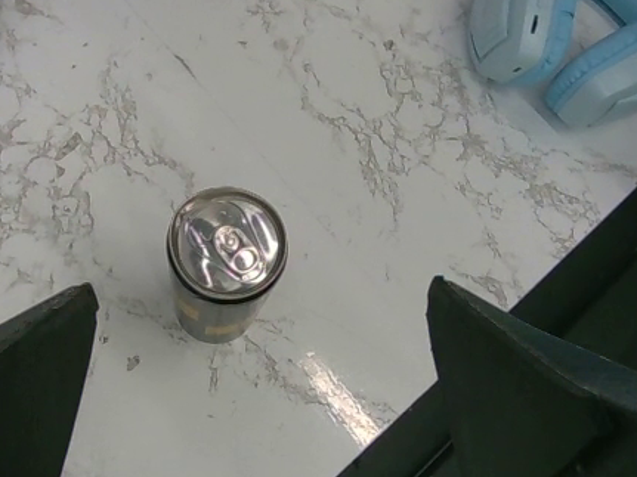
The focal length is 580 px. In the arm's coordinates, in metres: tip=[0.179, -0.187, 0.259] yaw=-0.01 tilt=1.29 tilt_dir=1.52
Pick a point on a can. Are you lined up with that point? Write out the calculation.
Can: pixel (228, 256)
Spot straight below the gripper: (215, 405)
Error right in the picture ≈ -0.001 m
Error up in the picture ≈ 0.050 m
Picture right, in the arm's axes = (cos(yaw), sin(yaw)) = (cos(-0.01), sin(-0.01)) = (1.000, -0.010)
Picture up, in the arm's axes = (-sin(yaw), cos(yaw)) = (0.010, 1.000)
Move = error right × picture right + error up × picture up = -0.001 × (1.000, -0.010) + 0.050 × (0.010, 1.000) = (-0.001, 0.050) m
Target = tip + move = (0.179, -0.187) + (-0.001, 0.050) = (0.178, -0.137) m
Length of the move = √((-0.001)² + 0.050²) = 0.050 m
Lined up (within 0.02 m)? 0.050 ≥ 0.02, so no
